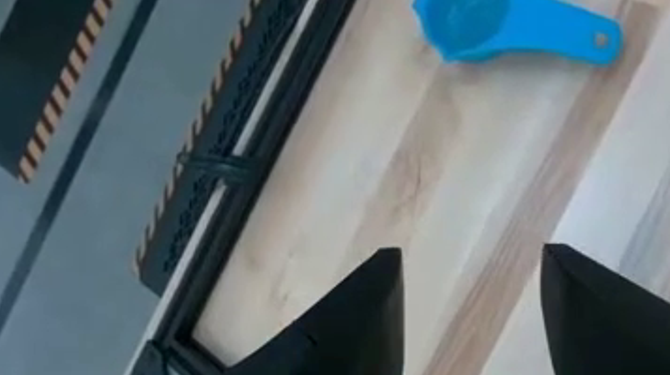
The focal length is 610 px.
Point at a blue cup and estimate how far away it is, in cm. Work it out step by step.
Location: (487, 17)
Edge pixels: (415, 10), (595, 14)
Size in the image = √((595 - 415)² + (14 - 10)²) = 180 px
Physical size ≈ 12.2 cm
Distance = focal length · physical size / size in the image = 610 · 12.2 / 180 = 41.3 cm
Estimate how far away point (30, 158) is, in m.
1.937
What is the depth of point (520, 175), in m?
0.410
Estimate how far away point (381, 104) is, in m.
0.465
